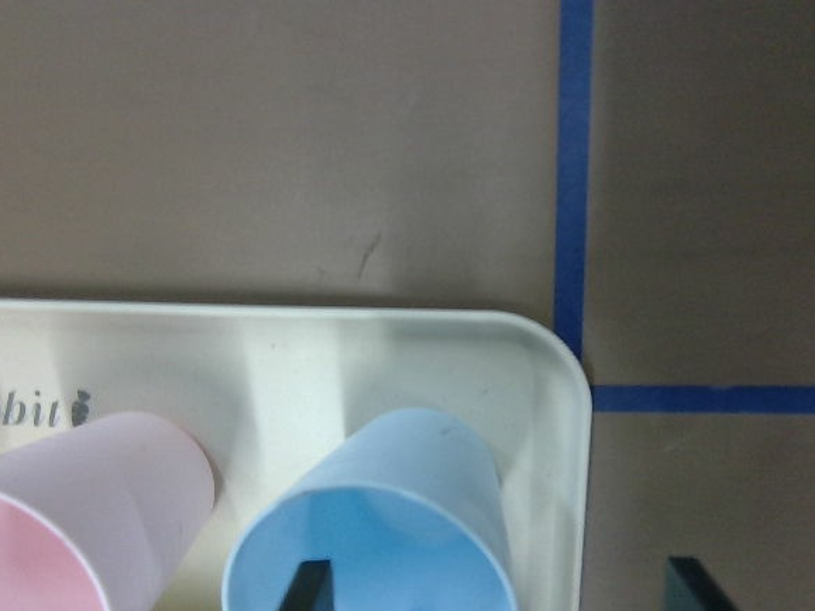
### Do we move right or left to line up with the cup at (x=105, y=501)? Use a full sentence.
The lateral correction needed for the cup at (x=105, y=501) is to the left.

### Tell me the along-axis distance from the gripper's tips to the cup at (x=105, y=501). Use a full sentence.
To be level with the cup at (x=105, y=501), the gripper must still advance 2.9 cm.

